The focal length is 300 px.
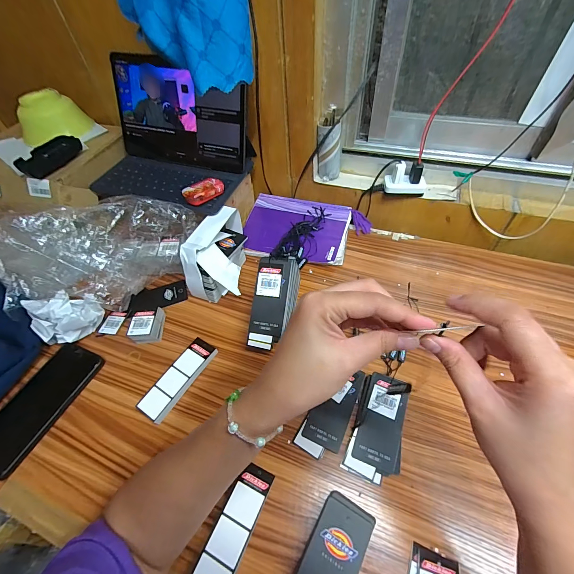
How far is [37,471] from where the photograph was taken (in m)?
0.369

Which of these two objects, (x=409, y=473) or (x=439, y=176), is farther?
(x=439, y=176)

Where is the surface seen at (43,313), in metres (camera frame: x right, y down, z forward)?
(-0.350, 0.038, 0.428)

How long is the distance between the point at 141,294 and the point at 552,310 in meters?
0.674

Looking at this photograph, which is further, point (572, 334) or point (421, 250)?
point (421, 250)

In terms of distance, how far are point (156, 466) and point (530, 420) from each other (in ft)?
0.909

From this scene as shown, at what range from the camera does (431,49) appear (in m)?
0.460

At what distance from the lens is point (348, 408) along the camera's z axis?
38.5 centimetres

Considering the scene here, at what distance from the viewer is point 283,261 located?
440 mm

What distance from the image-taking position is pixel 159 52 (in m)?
0.387

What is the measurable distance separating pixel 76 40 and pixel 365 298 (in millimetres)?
733

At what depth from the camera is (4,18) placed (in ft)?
1.880

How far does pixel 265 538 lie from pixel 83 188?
0.613 metres

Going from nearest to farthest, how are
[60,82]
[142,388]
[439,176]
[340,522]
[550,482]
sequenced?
[550,482]
[340,522]
[142,388]
[439,176]
[60,82]

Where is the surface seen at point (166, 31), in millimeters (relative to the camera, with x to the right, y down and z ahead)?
(-149, -318, 370)

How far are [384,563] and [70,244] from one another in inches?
23.20

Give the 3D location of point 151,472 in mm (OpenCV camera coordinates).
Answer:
(-118, 161, 260)

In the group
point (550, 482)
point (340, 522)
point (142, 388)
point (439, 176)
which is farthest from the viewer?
point (439, 176)

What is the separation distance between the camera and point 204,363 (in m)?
0.432

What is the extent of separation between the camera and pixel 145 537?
9.56 inches

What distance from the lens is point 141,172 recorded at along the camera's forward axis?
586mm

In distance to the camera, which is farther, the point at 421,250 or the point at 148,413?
the point at 421,250

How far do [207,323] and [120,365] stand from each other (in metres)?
0.139
